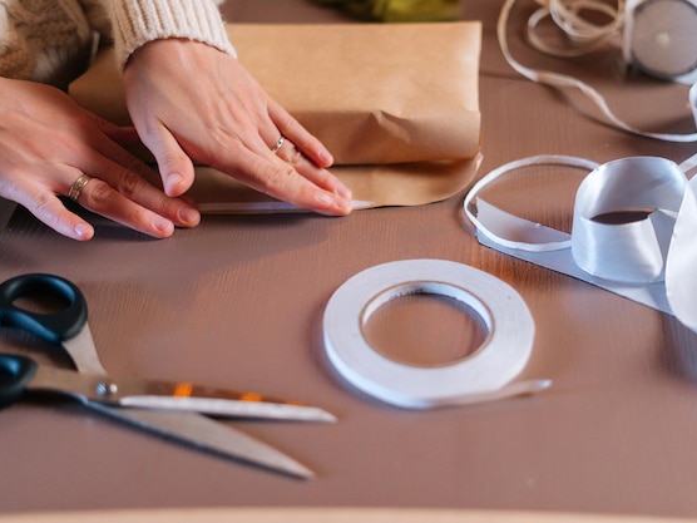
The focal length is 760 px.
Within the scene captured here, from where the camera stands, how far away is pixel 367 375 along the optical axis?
0.48 m

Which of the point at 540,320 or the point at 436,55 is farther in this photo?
the point at 436,55

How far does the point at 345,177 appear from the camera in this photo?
681 mm

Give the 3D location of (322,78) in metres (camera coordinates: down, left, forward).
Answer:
(-0.17, 0.02, 0.70)

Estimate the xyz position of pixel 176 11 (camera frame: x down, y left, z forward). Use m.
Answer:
(-0.22, 0.15, 0.67)

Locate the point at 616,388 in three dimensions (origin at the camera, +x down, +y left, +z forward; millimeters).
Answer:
(81, -171, 486)

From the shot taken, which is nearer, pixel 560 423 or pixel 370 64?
pixel 560 423

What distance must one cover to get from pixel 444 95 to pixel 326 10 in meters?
0.32

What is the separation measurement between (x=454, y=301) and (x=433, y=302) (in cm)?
2

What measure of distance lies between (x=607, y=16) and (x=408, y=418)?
0.65 meters

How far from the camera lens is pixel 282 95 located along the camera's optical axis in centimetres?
68

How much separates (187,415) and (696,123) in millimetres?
542

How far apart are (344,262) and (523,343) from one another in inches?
6.3

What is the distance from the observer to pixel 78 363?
0.50 metres

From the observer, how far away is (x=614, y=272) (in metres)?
0.56

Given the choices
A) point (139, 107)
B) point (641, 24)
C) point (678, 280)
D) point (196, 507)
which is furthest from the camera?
point (641, 24)

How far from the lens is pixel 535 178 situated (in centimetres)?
68

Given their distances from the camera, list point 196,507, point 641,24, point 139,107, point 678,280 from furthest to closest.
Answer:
point 641,24, point 139,107, point 678,280, point 196,507

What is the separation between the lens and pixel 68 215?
2.00ft

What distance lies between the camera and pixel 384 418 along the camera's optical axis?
47 cm

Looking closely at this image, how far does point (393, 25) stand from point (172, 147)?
0.97 ft

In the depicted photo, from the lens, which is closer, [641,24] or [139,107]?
[139,107]

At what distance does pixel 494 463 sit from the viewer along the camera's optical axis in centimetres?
44
